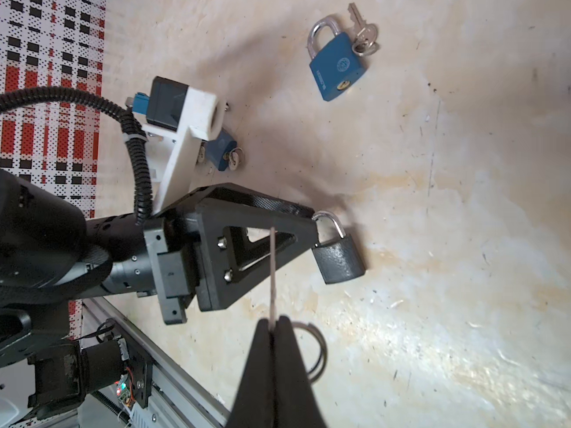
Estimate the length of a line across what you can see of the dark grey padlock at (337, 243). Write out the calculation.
Physical size ≈ 3.0 cm
Opposite edges: (313, 254), (351, 238)
Size in the image = √((351 − 313)² + (254 − 238)²) = 41 px
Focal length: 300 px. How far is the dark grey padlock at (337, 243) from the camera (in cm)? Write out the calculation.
Depth = focal length × physical size ÷ size in the image = 300 × 3.0 ÷ 41 = 22.0 cm
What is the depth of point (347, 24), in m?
0.238
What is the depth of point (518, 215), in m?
0.157
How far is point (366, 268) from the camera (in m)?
0.216
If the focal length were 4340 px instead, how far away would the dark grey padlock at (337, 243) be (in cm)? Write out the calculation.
Depth = focal length × physical size ÷ size in the image = 4340 × 3.0 ÷ 41 = 317.6 cm
